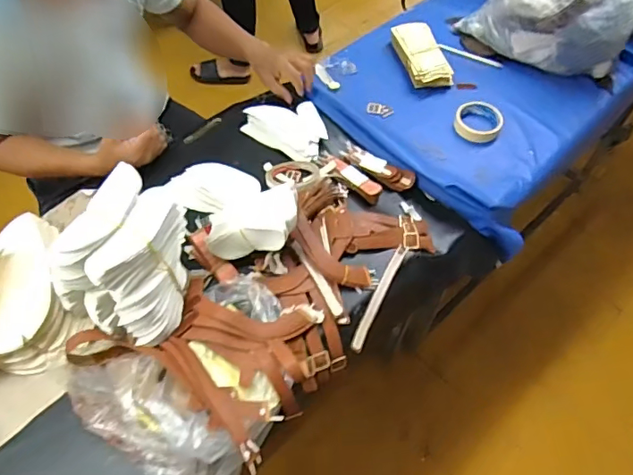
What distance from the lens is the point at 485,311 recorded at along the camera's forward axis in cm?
155.6

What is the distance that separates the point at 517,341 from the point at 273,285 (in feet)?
3.35

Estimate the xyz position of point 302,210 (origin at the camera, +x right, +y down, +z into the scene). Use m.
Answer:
(-0.024, -0.047, 0.879)

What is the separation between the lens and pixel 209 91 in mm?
2034

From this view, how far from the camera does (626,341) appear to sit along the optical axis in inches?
61.70

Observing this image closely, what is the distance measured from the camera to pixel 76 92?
1005 millimetres

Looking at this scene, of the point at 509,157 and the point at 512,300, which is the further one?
the point at 512,300

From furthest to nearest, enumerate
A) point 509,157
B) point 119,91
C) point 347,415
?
point 347,415 → point 119,91 → point 509,157

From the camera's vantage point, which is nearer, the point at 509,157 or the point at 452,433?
the point at 509,157

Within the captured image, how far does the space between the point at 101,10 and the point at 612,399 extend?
64.40 inches

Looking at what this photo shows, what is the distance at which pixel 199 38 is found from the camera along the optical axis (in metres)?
1.10

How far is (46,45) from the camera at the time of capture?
928mm

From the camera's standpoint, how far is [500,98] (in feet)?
3.55

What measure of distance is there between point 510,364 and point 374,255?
88.5 centimetres

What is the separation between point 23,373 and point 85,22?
64.0 centimetres

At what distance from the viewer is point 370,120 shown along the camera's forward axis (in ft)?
3.34

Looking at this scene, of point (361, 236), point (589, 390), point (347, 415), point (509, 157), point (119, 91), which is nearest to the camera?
point (361, 236)

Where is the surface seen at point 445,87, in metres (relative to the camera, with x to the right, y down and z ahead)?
(0.264, -0.307, 1.050)

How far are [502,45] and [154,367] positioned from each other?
3.030 ft

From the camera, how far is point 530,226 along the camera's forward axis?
1715 mm

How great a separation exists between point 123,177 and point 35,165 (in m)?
0.33

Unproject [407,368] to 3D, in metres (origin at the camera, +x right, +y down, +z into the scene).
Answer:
(0.255, 0.369, 1.449)

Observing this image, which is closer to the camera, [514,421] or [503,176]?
[503,176]
